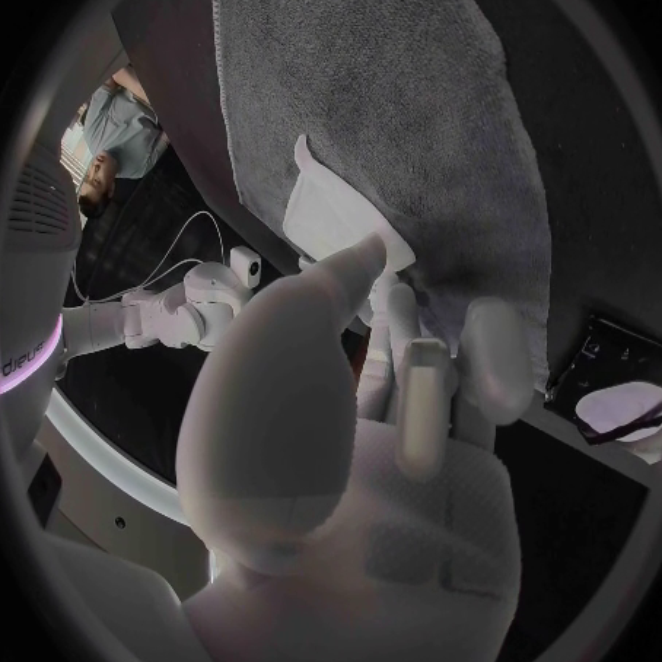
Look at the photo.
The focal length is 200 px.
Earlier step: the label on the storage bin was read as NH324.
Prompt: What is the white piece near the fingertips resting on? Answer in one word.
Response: Towel

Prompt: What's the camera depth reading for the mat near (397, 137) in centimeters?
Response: The camera is 6.4 centimetres from the mat near (397, 137).

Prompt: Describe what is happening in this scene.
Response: A pale robot hand reaches forward with its fingers at a white, cloth-like piece. Another robot arm and part of the robot's body with a glowing strip are on the left. A person appears upside down in the upper left background.

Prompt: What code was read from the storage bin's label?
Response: NH324

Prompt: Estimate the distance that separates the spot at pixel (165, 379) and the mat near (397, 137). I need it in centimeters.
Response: They're about 154.1 centimetres apart.

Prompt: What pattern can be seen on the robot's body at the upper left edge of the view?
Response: Rows of narrow slots

